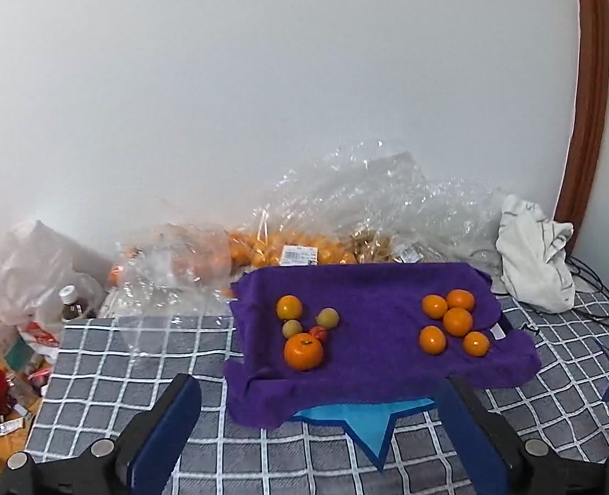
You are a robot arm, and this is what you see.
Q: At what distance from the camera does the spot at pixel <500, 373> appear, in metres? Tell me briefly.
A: Measured from the camera, the spot at pixel <500, 373> is 0.31 m away.
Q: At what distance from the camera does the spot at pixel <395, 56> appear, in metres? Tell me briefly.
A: Measured from the camera, the spot at pixel <395, 56> is 0.49 m away.
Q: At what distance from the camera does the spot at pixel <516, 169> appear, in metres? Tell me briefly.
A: Measured from the camera, the spot at pixel <516, 169> is 0.60 m away.
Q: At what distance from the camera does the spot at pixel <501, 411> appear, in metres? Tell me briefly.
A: Measured from the camera, the spot at pixel <501, 411> is 0.29 m away.
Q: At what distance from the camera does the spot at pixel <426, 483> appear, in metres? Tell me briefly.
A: Measured from the camera, the spot at pixel <426, 483> is 0.23 m away.
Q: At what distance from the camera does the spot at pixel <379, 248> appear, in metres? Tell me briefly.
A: Measured from the camera, the spot at pixel <379, 248> is 0.53 m away.
